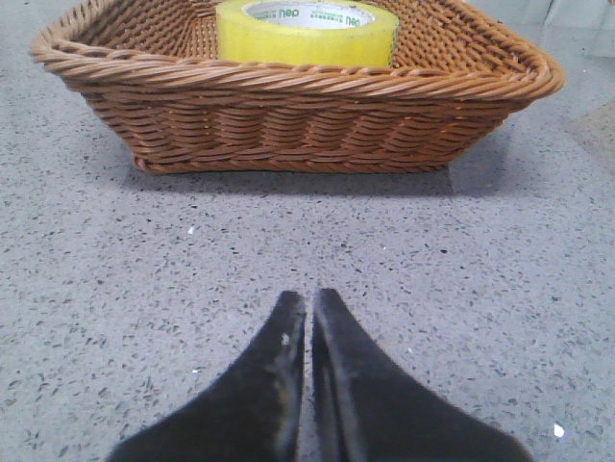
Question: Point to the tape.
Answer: (306, 32)

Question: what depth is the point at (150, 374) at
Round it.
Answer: 6 inches

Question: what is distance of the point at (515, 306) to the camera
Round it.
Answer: 7 inches

